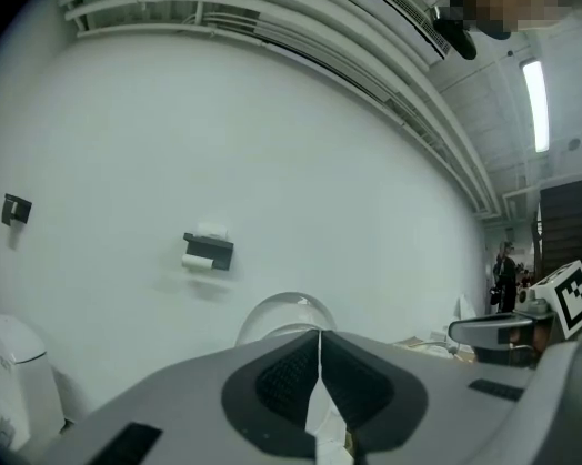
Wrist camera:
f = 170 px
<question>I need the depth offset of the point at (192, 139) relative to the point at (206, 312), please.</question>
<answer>112 mm</answer>
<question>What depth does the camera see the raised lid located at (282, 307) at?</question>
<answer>481 mm</answer>
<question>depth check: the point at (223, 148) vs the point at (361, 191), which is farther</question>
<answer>The point at (361, 191)</answer>
